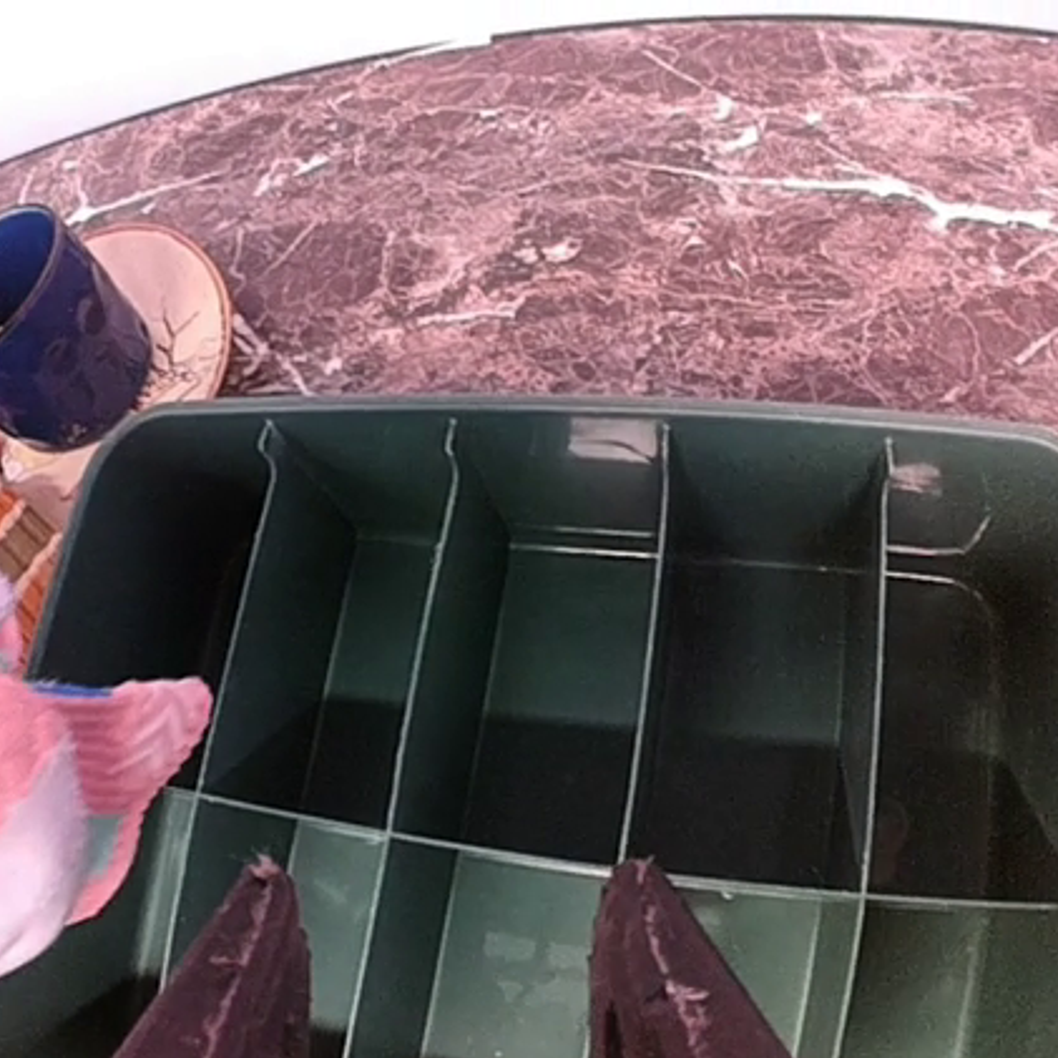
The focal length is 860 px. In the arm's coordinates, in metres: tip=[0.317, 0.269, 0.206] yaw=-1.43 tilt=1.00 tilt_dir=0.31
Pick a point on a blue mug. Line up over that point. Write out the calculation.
Blue mug: pixel (59, 365)
Where the gripper would land: (610, 918)
Offset right in the picture ≈ -0.204 m
Offset up in the picture ≈ 0.208 m
Picture right, in the arm's axes = (cos(yaw), sin(yaw)) = (cos(-1.43), sin(-1.43)) = (0.140, -0.990)
Picture up, in the arm's axes = (-sin(yaw), cos(yaw)) = (0.990, 0.140)
Move = offset right * picture right + offset up * picture up = -0.204 * (0.140, -0.990) + 0.208 * (0.990, 0.140) = (0.177, 0.231) m
Goal = tip + move = (0.317, 0.269) + (0.177, 0.231) = (0.494, 0.500) m
Distance to move = sqrt(0.177^2 + 0.231^2) = 0.291 m
Lined up before the move (within 0.02 m)? 0.291 >= 0.02, so no
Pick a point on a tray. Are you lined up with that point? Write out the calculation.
Tray: pixel (797, 654)
Where the gripper would land: (610, 918)
Offset right in the picture ≈ 0.066 m
Offset up in the picture ≈ 0.080 m
Picture right, in the arm's axes = (cos(yaw), sin(yaw)) = (cos(-1.43), sin(-1.43)) = (0.140, -0.990)
Picture up, in the arm's axes = (-sin(yaw), cos(yaw)) = (0.990, 0.140)
Move = offset right * picture right + offset up * picture up = 0.066 * (0.140, -0.990) + 0.080 * (0.990, 0.140) = (0.088, -0.054) m
Goal = tip + move = (0.317, 0.269) + (0.088, -0.054) = (0.405, 0.215) m
Distance to move = sqrt(0.088^2 + (-0.054)^2) = 0.103 m
Lined up (within 0.02 m)? 0.103 >= 0.02, so no
